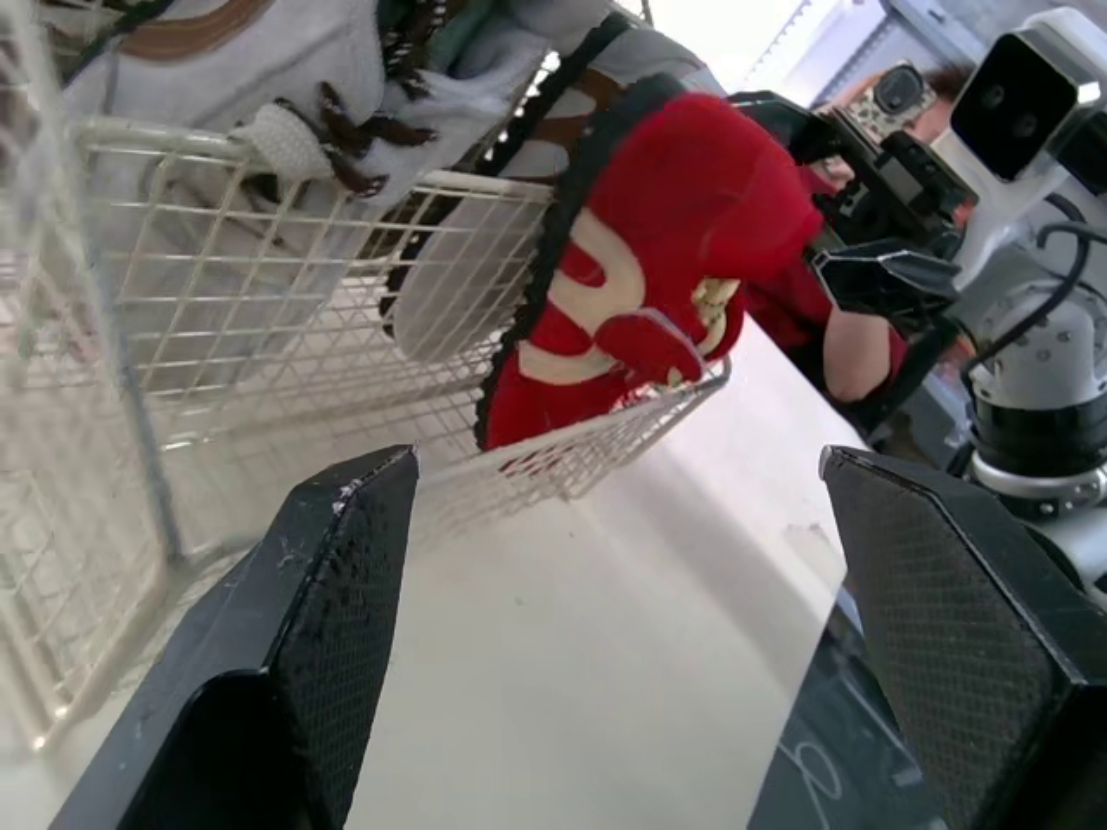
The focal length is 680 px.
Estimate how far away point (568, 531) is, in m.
0.343
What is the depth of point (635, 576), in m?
0.354
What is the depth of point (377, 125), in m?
0.138
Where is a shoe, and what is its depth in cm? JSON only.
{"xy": [682, 203], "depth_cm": 21.1}
